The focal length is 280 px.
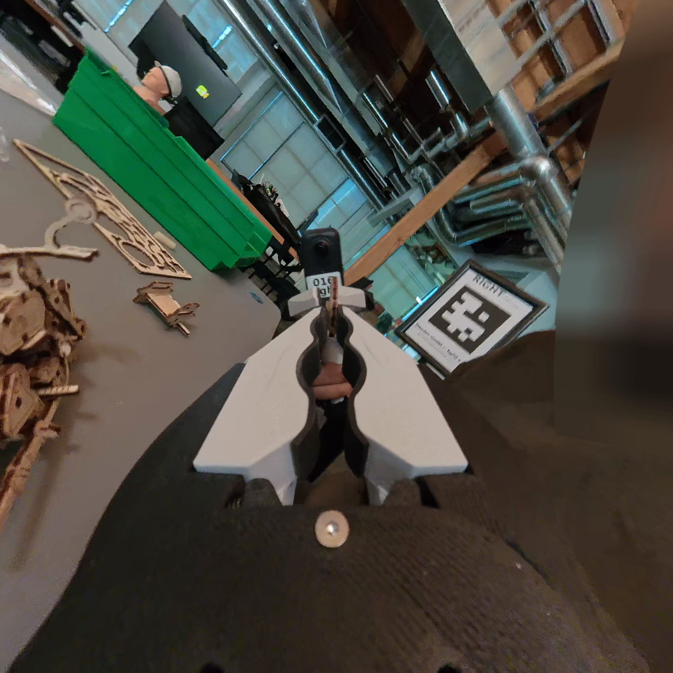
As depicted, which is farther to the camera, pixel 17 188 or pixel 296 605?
pixel 17 188

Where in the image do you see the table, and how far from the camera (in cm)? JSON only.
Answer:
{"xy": [145, 364], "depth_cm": 19.6}

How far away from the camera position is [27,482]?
0.106 meters

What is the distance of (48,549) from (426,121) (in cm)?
499.7

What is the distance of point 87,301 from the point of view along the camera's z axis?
19.6 centimetres

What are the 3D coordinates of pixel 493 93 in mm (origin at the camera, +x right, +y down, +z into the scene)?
(1151, -1786, 2077)

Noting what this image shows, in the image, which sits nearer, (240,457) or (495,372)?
(240,457)

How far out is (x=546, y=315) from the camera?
2905 millimetres

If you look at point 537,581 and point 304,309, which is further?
point 304,309

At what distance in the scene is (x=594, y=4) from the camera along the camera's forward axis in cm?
191.8

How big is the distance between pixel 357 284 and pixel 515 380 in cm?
223.8

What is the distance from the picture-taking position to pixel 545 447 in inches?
8.35

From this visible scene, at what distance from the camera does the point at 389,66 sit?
377.9 cm

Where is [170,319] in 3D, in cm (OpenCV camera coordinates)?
(-13.8, -1.4, 23.5)

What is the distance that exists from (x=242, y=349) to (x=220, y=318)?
50 millimetres

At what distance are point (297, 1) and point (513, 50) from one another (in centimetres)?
290.5

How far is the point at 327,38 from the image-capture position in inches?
148.20

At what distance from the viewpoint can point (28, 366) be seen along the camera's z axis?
0.109 meters
